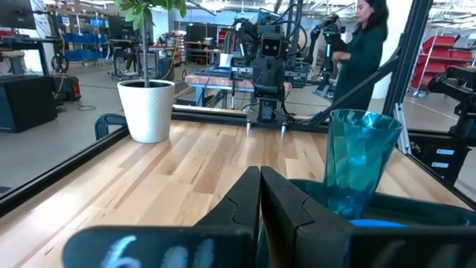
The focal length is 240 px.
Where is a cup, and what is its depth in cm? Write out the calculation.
Position in the image: (364, 131)
Opposite edges: (327, 151), (381, 173)
Apparent size = sqrt((381 - 327)^2 + (173 - 151)^2) = 58 px
Real size ≈ 7.5 cm
Depth = focal length * real size / apparent size = 240 * 7.5 / 58 = 31.0 cm
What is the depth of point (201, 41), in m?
4.83
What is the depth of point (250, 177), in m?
0.09
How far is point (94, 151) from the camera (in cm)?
52.2
